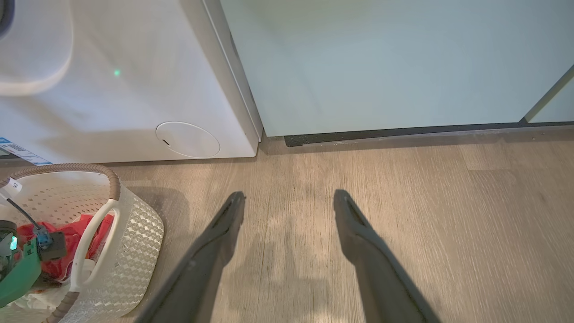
What's the distance from my viewpoint to the big white washing machine near [111, 90]?
1: 6 in 2: 23 in 3: 3 in 4: 11 in
4
I want to know how far the round filter cap near [187, 139] is from the camera.
1: 15 in 2: 3 in 3: 7 in
1
Checking: how far is the spot at [387, 186] from my camera right now?
1: 9 in 2: 15 in
2
does the spot at [145, 11] sit closer to the lens than the spot at [506, 213] does
1: Yes 2: No
1
